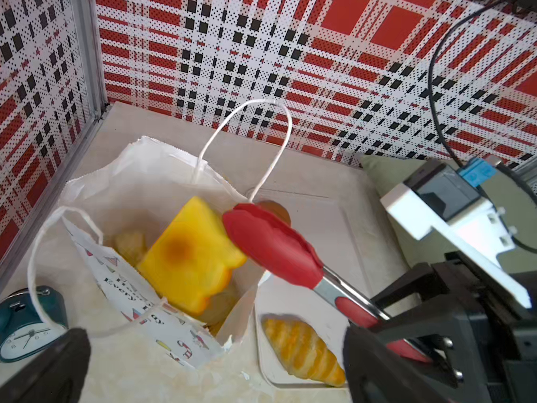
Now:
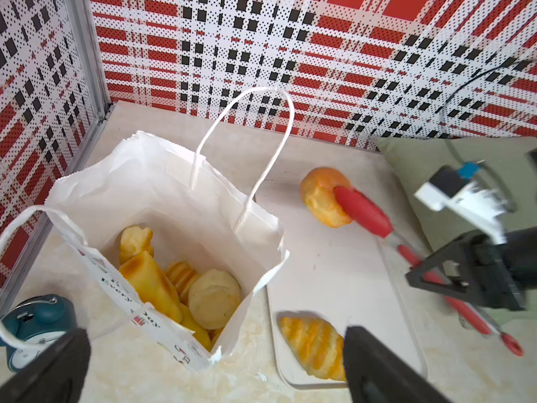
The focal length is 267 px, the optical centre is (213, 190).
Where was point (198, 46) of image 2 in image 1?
[198, 56]
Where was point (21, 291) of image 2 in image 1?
[10, 283]
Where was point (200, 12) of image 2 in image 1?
[202, 24]
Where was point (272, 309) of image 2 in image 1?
[257, 311]
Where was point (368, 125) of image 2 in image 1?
[353, 143]
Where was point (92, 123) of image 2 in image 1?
[88, 121]
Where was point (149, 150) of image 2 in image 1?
[153, 154]
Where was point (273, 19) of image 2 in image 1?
[270, 37]
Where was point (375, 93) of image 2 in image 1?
[360, 113]
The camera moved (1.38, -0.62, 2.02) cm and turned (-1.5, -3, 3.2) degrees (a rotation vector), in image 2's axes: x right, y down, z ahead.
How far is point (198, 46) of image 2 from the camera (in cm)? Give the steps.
In image 1: (198, 56)
Lens distortion: small, but non-square pixels can throw off triangulation
Depth by eye: about 61.3 cm
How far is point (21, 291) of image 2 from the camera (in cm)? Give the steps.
In image 1: (10, 283)
Lens distortion: small, but non-square pixels can throw off triangulation
Depth by eye: about 43.9 cm
